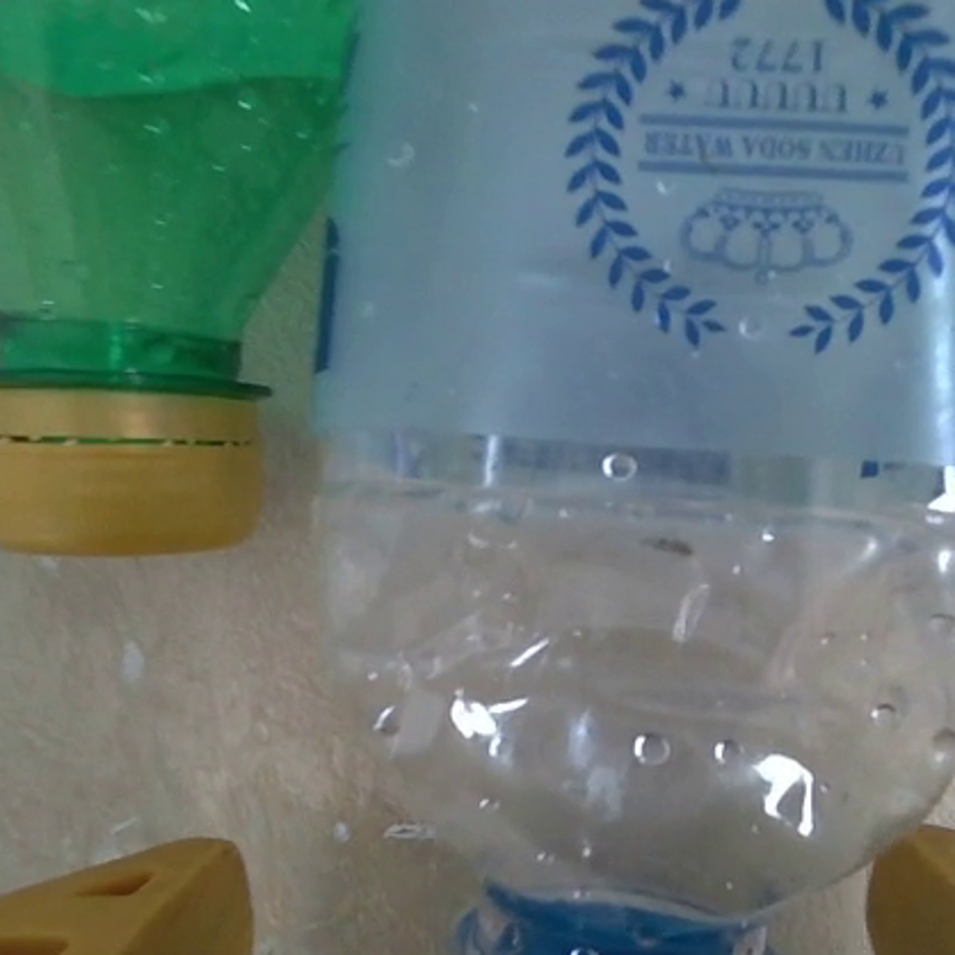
**Question:** To set a cup down right next to the pale blue label @ (679, 458), which side of the image should it go on, left or right?
**Answer:** right

**Question:** To keep a tool well away from the pale blue label @ (679, 458), on which side of the green bottle @ (122, 161) should it wait, right or left in the image?
**Answer:** left

**Question:** If the photo is cropped starting at the lower edge, would the pale blue label @ (679, 458) be removed before the green bottle @ (122, 161)?
**Answer:** yes

**Question:** Relative to the green bottle @ (122, 161), is a rightward gripper move in the camera view a move away from or toward it?
**Answer:** away from

